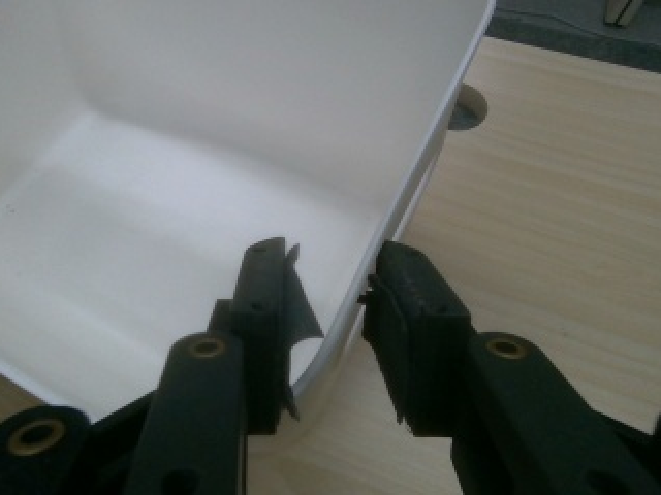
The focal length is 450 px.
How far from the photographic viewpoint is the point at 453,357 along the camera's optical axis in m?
0.077

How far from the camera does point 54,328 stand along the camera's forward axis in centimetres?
22.8

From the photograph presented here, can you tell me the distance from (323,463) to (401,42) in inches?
8.01

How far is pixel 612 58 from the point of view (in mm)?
1256

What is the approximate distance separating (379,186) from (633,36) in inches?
55.51

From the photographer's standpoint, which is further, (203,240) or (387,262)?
(203,240)

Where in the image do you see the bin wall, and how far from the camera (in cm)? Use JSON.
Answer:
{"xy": [166, 135], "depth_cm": 29.5}

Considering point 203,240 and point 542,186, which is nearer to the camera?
point 203,240

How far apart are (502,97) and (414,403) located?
0.306 m

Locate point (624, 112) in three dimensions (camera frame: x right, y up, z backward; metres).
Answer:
(0.203, 0.094, -0.328)

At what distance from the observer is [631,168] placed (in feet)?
0.999

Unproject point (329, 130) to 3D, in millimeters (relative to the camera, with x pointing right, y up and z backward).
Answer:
(-1, 67, -260)

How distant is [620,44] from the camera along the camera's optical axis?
50.44 inches

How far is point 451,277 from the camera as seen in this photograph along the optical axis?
263mm

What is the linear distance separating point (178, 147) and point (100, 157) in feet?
0.171

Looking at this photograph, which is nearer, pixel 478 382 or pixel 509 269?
pixel 478 382

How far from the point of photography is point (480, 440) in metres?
0.069

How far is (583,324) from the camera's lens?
0.252 meters
